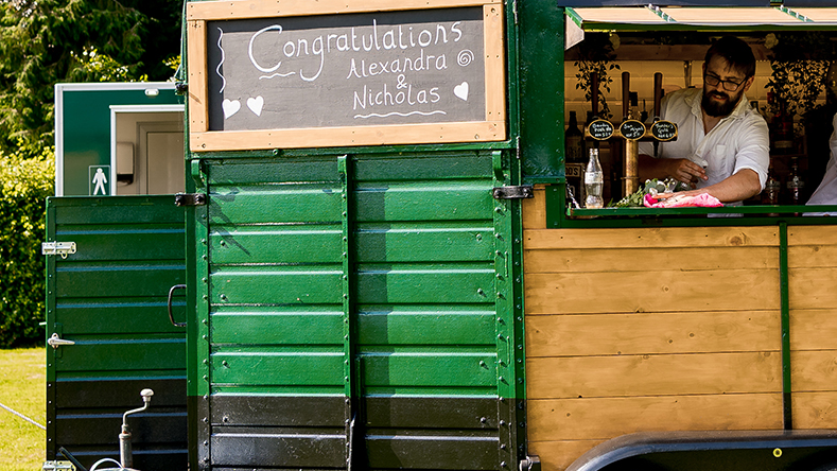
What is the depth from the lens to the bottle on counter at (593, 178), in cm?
614.5
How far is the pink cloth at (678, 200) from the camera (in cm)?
596.5
